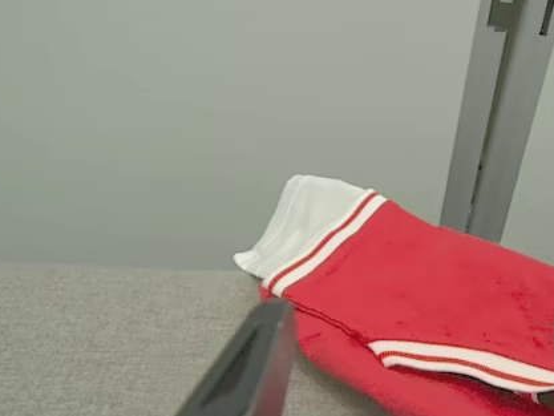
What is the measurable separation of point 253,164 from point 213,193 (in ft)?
0.164

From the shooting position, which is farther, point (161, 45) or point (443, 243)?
point (161, 45)

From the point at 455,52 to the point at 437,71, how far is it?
0.023 m

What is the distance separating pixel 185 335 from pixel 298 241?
8.6 cm

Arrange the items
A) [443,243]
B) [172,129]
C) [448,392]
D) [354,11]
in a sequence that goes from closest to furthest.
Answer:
[448,392] < [443,243] < [354,11] < [172,129]

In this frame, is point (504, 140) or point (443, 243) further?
point (504, 140)

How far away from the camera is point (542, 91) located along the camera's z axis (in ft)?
2.022

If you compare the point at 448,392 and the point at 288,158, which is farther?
the point at 288,158

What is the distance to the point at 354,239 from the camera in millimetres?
350

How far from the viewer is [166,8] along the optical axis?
58.9cm

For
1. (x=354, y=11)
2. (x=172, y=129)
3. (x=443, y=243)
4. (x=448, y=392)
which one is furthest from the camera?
(x=172, y=129)

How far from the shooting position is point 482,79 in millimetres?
613

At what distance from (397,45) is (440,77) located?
5.1 cm

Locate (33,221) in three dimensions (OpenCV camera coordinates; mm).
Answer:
(-226, 15, 676)

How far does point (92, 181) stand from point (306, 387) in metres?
0.423

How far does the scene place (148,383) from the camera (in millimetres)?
292

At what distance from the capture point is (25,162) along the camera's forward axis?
0.649 m

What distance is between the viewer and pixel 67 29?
59.7cm

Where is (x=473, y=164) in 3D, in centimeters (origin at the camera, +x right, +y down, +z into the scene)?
(20.1, -4.6, 65.1)

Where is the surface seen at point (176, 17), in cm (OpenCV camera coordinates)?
(-8.0, -15.8, 59.3)

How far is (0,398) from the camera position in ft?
0.934

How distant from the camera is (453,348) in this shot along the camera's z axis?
0.271 metres

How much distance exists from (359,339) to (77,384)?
0.403 ft
